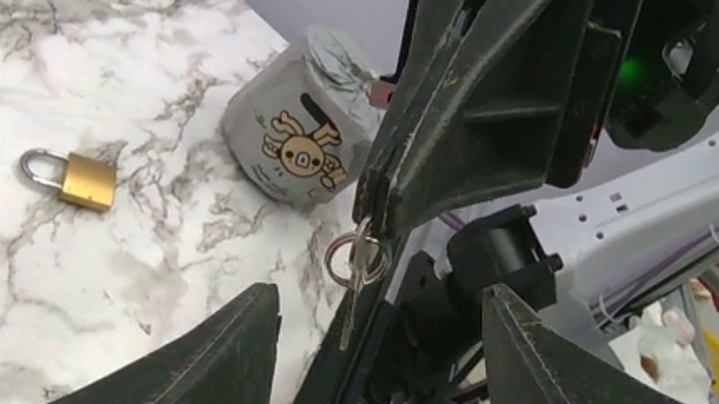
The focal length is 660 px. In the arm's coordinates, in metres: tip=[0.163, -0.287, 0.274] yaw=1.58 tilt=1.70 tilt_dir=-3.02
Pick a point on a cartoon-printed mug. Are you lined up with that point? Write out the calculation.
Cartoon-printed mug: at (299, 126)
Where the gripper would land if lowered straight down: below the image
Offset right in the image ≈ 0.046 m
Offset up in the image ≈ 0.334 m
Image right, in the arm's axes = (cos(yaw), sin(yaw)) = (cos(1.58), sin(1.58)) = (-0.009, 1.000)
Image up, in the arm's axes = (-sin(yaw), cos(yaw)) = (-1.000, -0.009)
Move = offset right · image right + offset up · image up = 0.046 · (-0.009, 1.000) + 0.334 · (-1.000, -0.009) = (-0.334, 0.043) m
New position = tip + move = (0.163, -0.287) + (-0.334, 0.043) = (-0.171, -0.244) m
Length of the move = √((-0.334)² + 0.043²) = 0.337 m
Lined up (within 0.02 m)? 0.337 ≥ 0.02, so no
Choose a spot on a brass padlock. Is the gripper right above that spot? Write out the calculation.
Brass padlock: at (89, 181)
Where the gripper would land if lowered straight down: below the image
Offset right in the image ≈ -0.061 m
Offset up in the image ≈ 0.239 m
Image right, in the arm's axes = (cos(yaw), sin(yaw)) = (cos(1.58), sin(1.58)) = (-0.009, 1.000)
Image up, in the arm's axes = (-sin(yaw), cos(yaw)) = (-1.000, -0.009)
Move = offset right · image right + offset up · image up = -0.061 · (-0.009, 1.000) + 0.239 · (-1.000, -0.009) = (-0.238, -0.063) m
New position = tip + move = (0.163, -0.287) + (-0.238, -0.063) = (-0.075, -0.350) m
Length of the move = √((-0.238)² + (-0.063)²) = 0.246 m
Lined up (within 0.02 m)? 0.246 ≥ 0.02, so no
